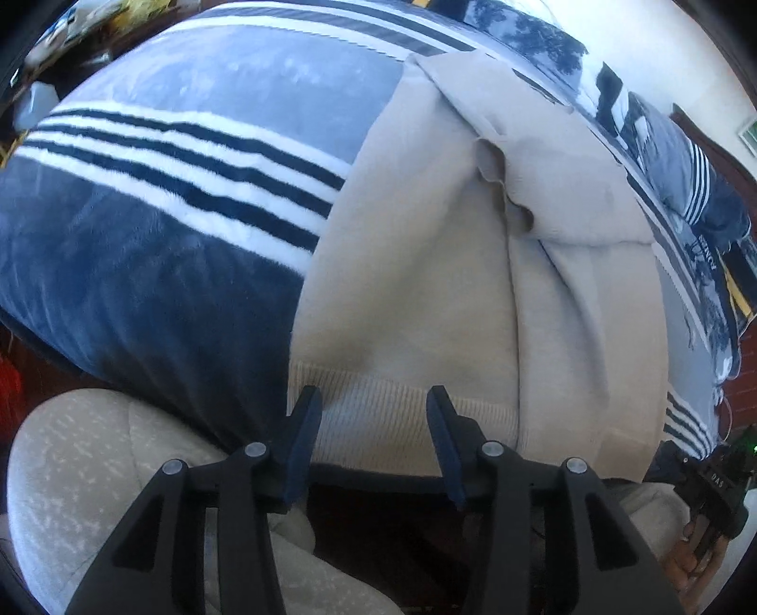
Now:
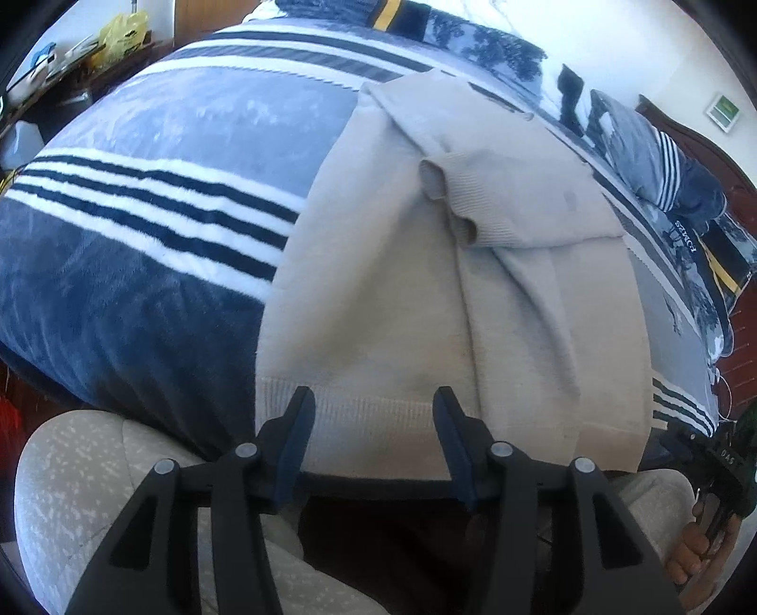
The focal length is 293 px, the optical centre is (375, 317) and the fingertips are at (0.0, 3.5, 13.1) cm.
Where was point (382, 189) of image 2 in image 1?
[433, 164]
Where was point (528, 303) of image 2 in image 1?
[570, 302]
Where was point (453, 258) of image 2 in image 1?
[504, 246]
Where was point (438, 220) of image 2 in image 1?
[489, 204]
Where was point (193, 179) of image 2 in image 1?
[224, 133]
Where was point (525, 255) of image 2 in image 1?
[569, 251]
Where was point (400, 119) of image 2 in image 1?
[451, 94]
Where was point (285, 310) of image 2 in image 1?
[326, 286]
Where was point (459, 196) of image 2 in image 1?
[516, 182]
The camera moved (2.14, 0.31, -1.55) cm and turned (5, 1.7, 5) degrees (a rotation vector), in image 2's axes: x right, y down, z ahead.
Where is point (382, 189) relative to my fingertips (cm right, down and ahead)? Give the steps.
Same point in image 1: (433, 164)
Lens distortion: too large to triangulate
Depth ≈ 20.1 cm
Right of the camera ≈ 0.5 cm
Down from the camera ≈ -9.5 cm
From the fingertips = (right, down, depth) − fingertips = (0.5, -9.5, 20.1) − (0.0, 3.5, 13.1) = (0.5, -13.0, 7.0) cm
If I closed now, would that point be between the fingertips? no
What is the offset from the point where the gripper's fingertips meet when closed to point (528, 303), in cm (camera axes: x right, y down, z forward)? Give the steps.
Same point in image 1: (570, 302)
Lens distortion: too large to triangulate
Depth ≈ 20.5 cm
Right of the camera ≈ 11.9 cm
Down from the camera ≈ -1.1 cm
From the fingertips = (right, down, depth) − fingertips = (11.9, -1.1, 20.5) − (0.0, 3.5, 13.1) = (11.9, -4.6, 7.4) cm
If I closed now, would that point be between the fingertips? no
